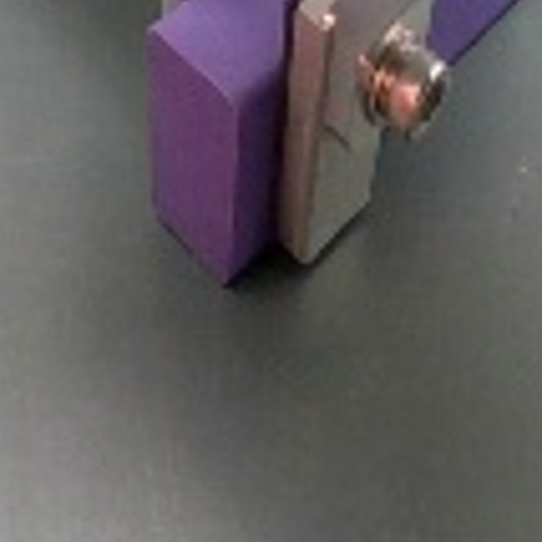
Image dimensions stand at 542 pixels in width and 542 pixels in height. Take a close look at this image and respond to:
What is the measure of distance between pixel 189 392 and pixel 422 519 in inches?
1.55

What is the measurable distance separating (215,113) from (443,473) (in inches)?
2.16

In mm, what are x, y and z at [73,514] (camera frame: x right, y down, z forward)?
(-30, 28, 117)

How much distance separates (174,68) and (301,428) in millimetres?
48

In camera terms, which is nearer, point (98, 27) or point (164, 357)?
point (164, 357)

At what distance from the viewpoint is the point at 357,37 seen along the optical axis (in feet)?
0.378

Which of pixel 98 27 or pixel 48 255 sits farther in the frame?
pixel 98 27

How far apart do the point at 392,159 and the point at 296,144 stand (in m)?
0.037

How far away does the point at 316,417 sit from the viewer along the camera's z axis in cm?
12.8

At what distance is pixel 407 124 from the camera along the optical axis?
0.386ft

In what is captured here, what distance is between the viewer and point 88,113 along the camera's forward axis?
16.4 cm

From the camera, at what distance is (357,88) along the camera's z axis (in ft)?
0.396

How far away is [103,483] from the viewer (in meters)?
0.120

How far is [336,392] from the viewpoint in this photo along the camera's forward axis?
0.131 m

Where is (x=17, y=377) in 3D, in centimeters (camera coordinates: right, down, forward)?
(-4.2, 1.3, 12.9)

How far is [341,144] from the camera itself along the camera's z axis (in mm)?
129

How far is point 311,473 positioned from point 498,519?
0.093 feet

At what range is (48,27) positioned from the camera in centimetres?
17.8

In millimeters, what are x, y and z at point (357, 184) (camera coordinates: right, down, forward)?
(15, -11, 142)
